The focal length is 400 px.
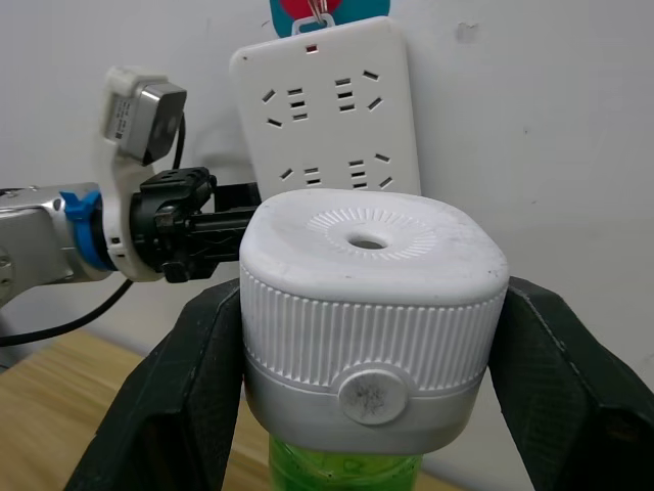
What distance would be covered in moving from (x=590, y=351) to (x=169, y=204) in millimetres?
192

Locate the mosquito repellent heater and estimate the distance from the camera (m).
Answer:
(368, 265), 0.073 m

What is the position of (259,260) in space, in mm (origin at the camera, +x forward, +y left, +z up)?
(74, 13, -3)

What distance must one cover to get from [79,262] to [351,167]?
16.4cm

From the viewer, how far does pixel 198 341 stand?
6.9cm

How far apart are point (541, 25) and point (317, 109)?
0.374 ft

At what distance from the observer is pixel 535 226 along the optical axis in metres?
0.222

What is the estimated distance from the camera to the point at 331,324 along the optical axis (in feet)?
0.230

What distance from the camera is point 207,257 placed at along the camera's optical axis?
212 millimetres

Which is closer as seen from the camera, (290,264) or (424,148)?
(290,264)

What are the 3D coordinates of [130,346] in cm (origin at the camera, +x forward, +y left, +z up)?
(54.1, 27.5, -14.0)

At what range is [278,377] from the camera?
76mm

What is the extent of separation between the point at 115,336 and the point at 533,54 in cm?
57.8

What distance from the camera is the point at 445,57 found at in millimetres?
205

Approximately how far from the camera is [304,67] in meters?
0.209

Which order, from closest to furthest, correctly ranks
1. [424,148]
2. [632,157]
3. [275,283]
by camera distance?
[275,283], [632,157], [424,148]

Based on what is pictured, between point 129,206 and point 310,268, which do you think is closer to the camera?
point 310,268

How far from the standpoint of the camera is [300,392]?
0.075 meters
